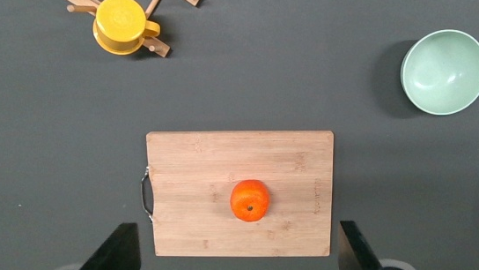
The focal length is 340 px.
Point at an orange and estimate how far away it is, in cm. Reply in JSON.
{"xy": [250, 199], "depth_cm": 56.1}
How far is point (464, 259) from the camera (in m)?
0.651
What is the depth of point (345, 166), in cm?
62.1
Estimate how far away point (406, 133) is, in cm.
61.0
